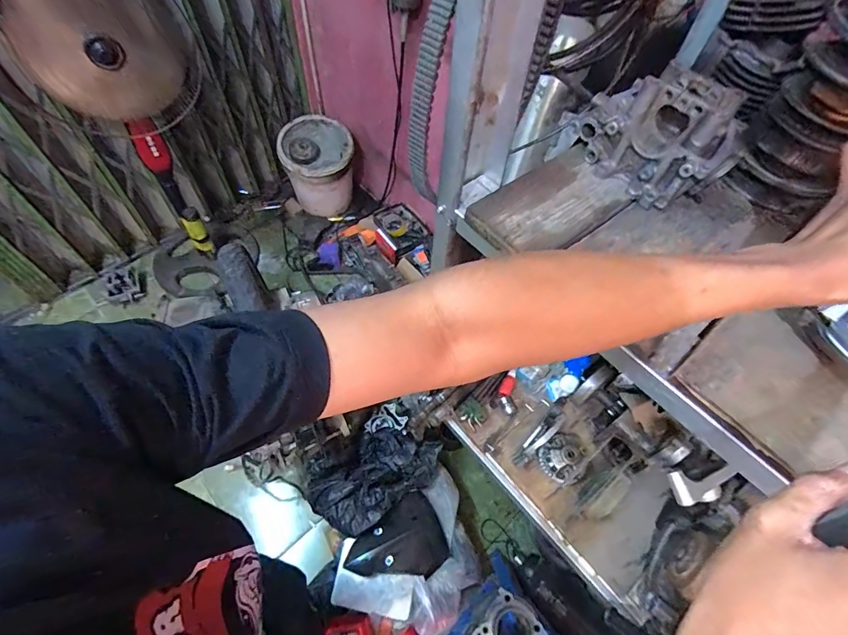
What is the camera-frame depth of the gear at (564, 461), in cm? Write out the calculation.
Edge pixels: (561, 432), (561, 484)
Physical span across the view ≈ 11.1 cm
Span in pixels = 484 − 432 = 52 px
Focal length ≈ 420 px
Depth = focal length × physical span ÷ span in pixels = 420 × 11.1 ÷ 52 = 89.7 cm
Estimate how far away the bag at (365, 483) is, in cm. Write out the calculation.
Edge pixels: (326, 521), (440, 441)
Physical span across the view ≈ 39.5 cm
Span in pixels = √((440 − 326)² + (521 − 441)²) = 139 px
Depth = focal length × physical span ÷ span in pixels = 420 × 39.5 ÷ 139 = 119.4 cm
